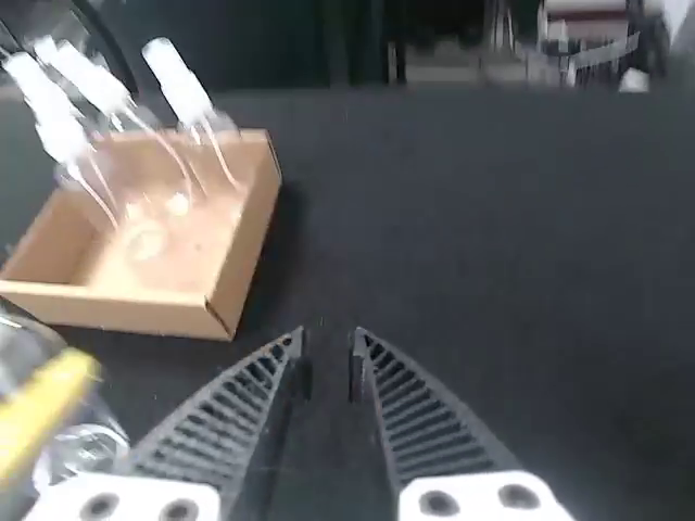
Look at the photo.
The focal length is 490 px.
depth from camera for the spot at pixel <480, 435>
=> I'd say 3.5 in.
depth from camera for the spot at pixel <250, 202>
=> I'd say 12.9 in.
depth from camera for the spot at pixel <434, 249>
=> I'd say 12.6 in.
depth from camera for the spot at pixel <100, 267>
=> I'd say 13.7 in.
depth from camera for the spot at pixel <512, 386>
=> I'd say 10.6 in.
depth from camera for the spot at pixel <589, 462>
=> I'd say 9.7 in.
